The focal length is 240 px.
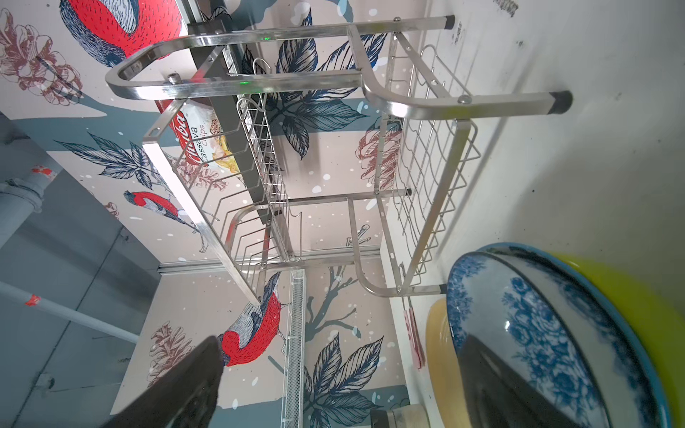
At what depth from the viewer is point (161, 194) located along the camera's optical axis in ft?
2.523

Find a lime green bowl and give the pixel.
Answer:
[630, 296]

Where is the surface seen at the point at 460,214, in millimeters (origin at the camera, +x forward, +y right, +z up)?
(359, 177, -5)

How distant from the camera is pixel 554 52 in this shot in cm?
19.4

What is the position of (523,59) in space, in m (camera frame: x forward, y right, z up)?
(0.226, 0.171, 0.133)

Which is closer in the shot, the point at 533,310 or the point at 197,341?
the point at 533,310

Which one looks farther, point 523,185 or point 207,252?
point 207,252

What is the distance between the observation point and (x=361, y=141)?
67.4 cm

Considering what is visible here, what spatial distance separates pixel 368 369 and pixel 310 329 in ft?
0.785

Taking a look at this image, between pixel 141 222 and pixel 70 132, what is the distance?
1.102ft

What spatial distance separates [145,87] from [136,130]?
524 millimetres

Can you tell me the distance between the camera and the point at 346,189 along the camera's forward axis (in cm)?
80.5

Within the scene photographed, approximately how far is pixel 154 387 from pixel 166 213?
3.081ft

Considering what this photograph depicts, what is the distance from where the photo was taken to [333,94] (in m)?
0.579

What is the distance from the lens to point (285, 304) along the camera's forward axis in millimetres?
945

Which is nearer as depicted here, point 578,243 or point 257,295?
point 578,243

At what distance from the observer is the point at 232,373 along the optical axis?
81.5 centimetres

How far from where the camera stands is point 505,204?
0.859 ft
